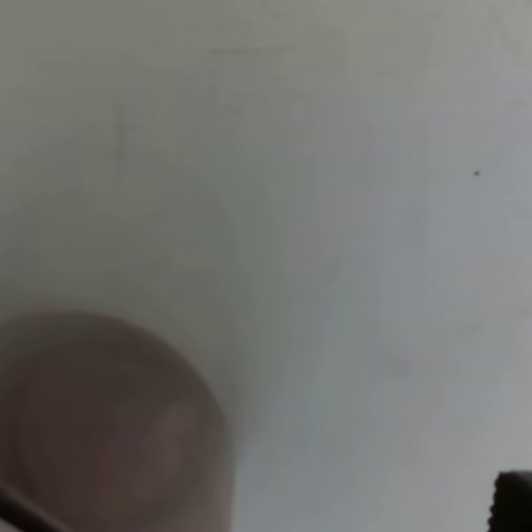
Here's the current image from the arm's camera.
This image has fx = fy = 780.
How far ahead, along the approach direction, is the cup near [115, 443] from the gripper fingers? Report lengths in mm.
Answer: 39 millimeters
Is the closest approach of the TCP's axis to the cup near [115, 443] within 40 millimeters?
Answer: Yep
